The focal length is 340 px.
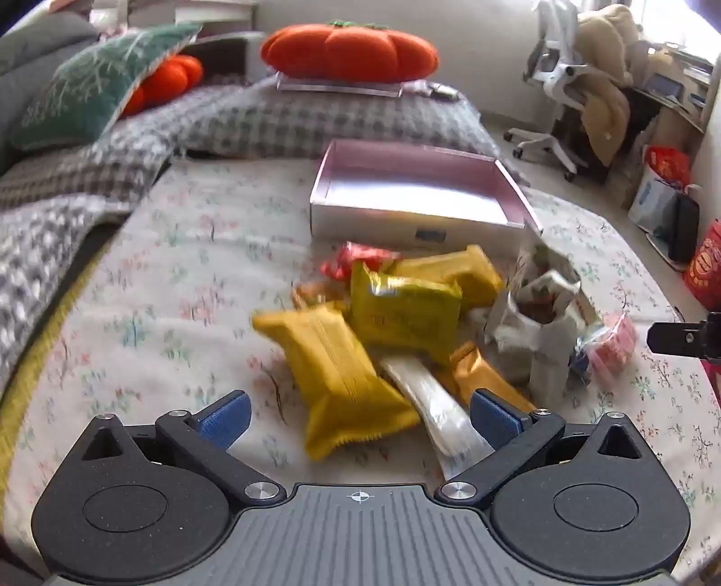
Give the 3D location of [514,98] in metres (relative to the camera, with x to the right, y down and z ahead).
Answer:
(1.109, -1.546, 1.891)

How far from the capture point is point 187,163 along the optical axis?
0.44 m

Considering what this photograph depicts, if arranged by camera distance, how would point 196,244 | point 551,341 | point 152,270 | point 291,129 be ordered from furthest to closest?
1. point 291,129
2. point 196,244
3. point 152,270
4. point 551,341

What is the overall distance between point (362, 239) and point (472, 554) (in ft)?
1.07

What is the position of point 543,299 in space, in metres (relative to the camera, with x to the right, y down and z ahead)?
(0.135, -0.009, 0.225)

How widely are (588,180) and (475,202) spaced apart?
178.2 centimetres

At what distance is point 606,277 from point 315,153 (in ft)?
1.53

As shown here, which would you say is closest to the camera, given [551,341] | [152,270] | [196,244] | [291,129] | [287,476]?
[287,476]

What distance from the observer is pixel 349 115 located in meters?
0.47

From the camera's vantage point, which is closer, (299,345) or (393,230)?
(299,345)

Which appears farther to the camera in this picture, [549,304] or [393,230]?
[393,230]

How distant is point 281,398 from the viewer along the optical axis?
0.746 feet

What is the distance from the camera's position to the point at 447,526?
0.05m

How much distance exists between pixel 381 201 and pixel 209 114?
0.35 meters

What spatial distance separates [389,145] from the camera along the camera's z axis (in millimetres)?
452

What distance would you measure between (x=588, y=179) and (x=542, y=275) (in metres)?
2.02

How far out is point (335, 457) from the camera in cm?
20.3

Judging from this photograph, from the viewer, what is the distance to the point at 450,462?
193mm

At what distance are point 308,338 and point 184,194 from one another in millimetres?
325

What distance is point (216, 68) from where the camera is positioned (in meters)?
0.65

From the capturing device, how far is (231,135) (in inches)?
18.07

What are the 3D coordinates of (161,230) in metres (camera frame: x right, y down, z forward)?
(-0.238, -0.096, 0.340)

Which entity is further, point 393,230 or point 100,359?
point 393,230
